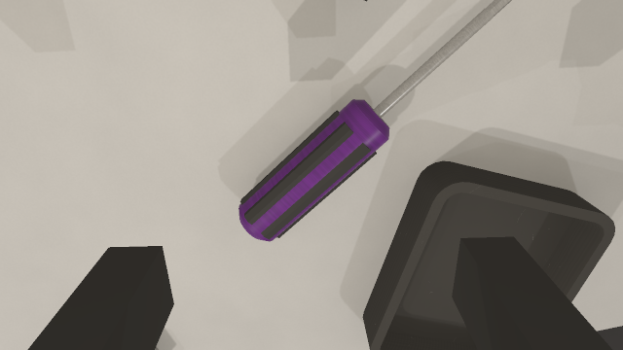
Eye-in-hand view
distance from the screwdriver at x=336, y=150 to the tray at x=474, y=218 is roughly 78 millimeters
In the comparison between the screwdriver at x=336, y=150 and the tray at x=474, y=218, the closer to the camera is the screwdriver.
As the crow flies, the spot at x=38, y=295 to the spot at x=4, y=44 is 115 millimeters.
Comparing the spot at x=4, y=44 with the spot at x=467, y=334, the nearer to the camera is the spot at x=4, y=44.
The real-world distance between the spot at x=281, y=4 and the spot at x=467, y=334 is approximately 183 millimeters.
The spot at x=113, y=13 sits 142 millimeters from the camera.
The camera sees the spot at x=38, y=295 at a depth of 190 millimeters.
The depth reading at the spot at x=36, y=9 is 141 millimeters.
